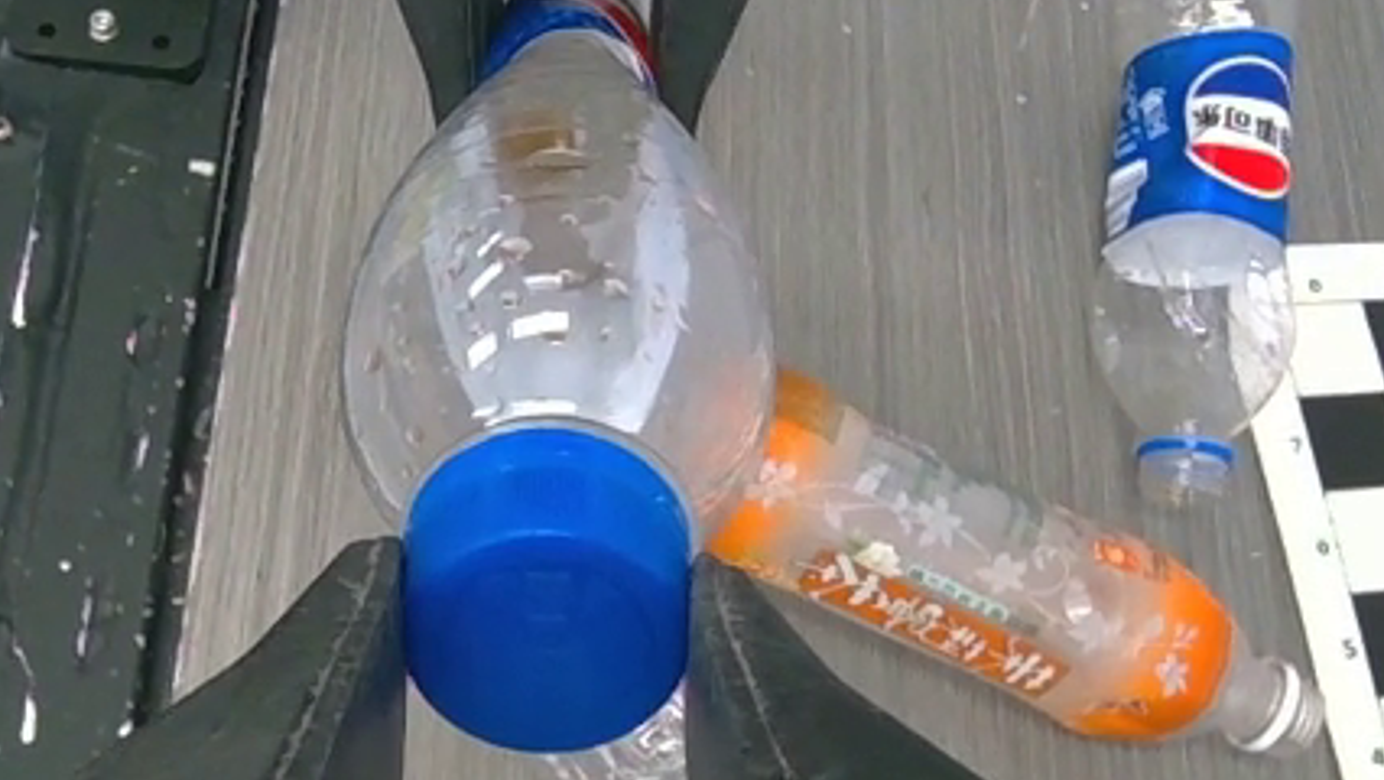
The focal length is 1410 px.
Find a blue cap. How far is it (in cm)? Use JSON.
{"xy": [547, 596], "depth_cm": 13.9}
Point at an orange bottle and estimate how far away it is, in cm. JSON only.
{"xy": [979, 589], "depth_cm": 41.6}
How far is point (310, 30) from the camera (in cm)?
52.0
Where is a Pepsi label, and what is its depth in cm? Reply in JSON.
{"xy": [1193, 180], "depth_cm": 47.7}
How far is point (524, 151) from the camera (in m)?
0.180
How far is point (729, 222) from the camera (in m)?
0.188
